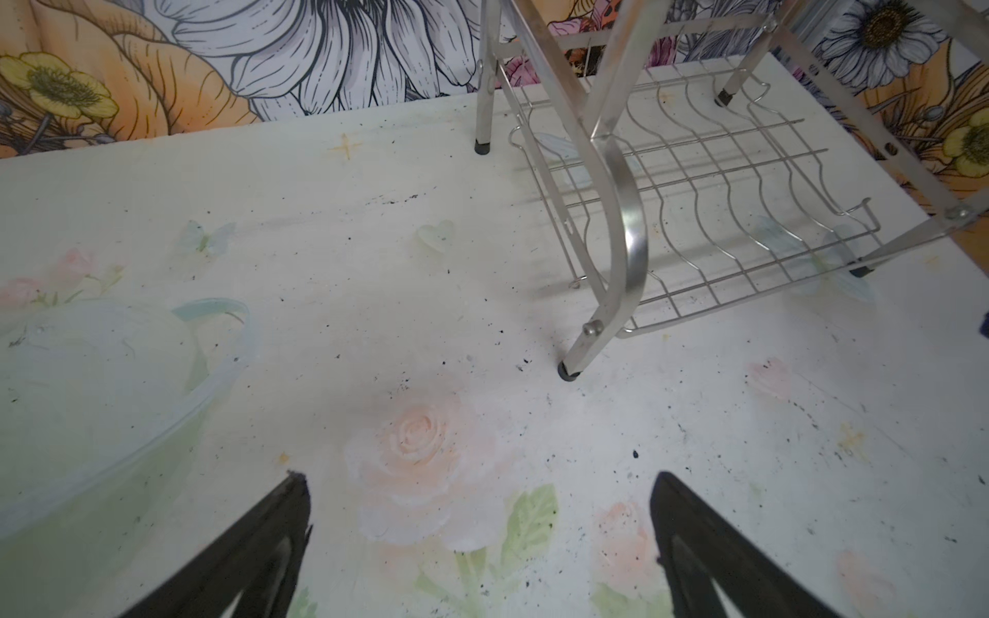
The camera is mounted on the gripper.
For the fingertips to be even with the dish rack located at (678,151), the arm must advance 35.5cm.
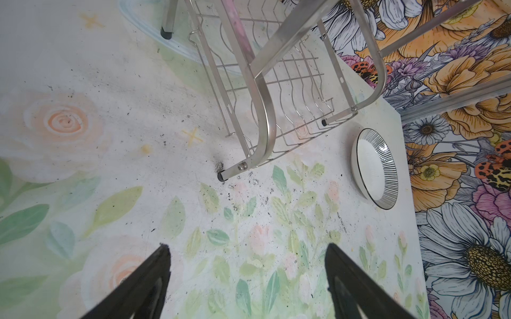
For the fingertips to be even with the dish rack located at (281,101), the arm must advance 32.5cm.
